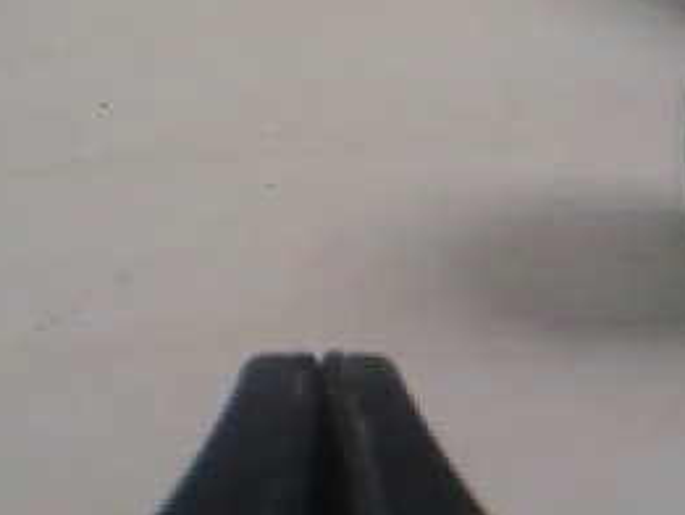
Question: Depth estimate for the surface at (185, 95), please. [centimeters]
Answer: 46.0 cm

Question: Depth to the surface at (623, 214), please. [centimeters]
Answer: 41.5 cm

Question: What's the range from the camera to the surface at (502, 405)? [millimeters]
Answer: 354 mm

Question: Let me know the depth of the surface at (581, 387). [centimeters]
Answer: 36.0 cm

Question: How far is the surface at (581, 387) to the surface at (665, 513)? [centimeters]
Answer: 4.3 cm

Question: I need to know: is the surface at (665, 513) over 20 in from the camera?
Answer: No

